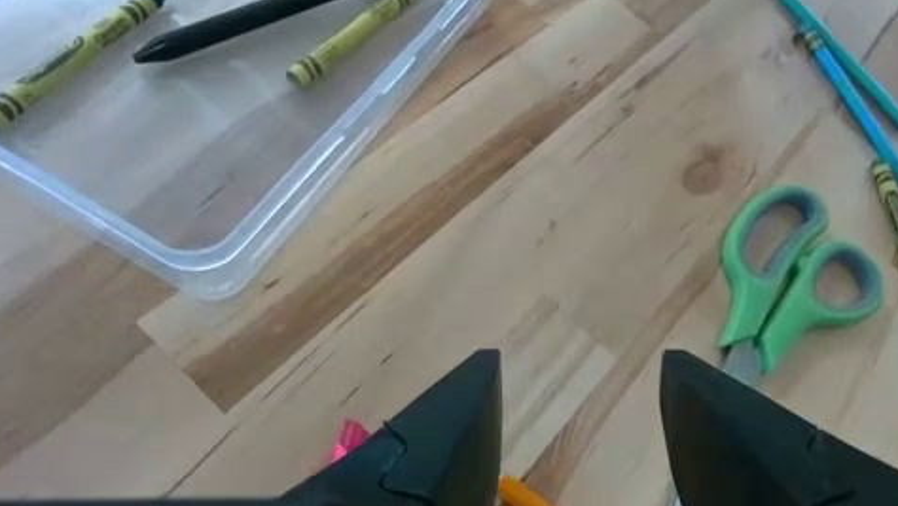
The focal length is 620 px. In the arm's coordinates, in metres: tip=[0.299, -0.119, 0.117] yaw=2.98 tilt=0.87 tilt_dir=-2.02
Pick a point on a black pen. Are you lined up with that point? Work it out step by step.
Black pen: at (288, 4)
Spot straight below the gripper: (454, 481)
Offset right in the picture ≈ -0.087 m
Offset up in the picture ≈ 0.192 m
Picture right, in the arm's axes = (cos(yaw), sin(yaw)) = (cos(2.98), sin(2.98)) = (-0.987, 0.161)
Picture up, in the arm's axes = (-sin(yaw), cos(yaw)) = (-0.161, -0.987)
Move = offset right × picture right + offset up × picture up = -0.087 × (-0.987, 0.161) + 0.192 × (-0.161, -0.987) = (0.055, -0.204) m
New position = tip + move = (0.299, -0.119) + (0.055, -0.204) = (0.354, -0.323) m
Length of the move = √(0.055² + (-0.204)²) = 0.211 m
Lined up (within 0.02 m)? 0.211 ≥ 0.02, so no
